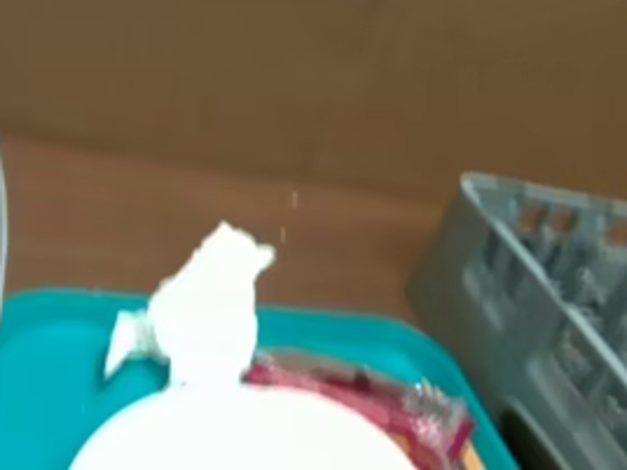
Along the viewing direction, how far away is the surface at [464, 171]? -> 77.9 cm
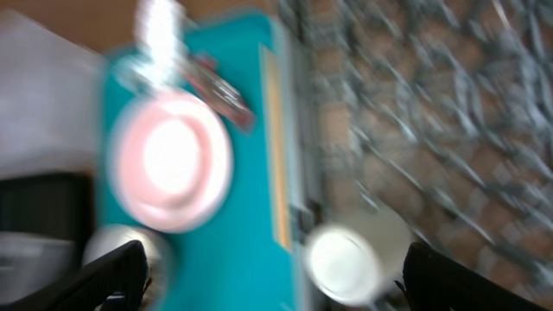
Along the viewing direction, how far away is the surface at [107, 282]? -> 7.4 cm
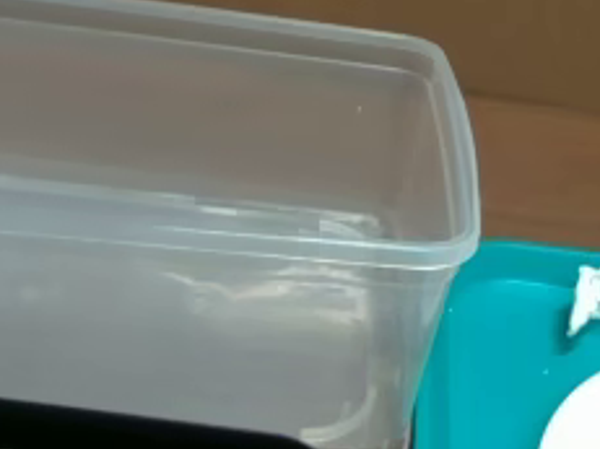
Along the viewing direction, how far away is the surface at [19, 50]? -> 41.4 cm
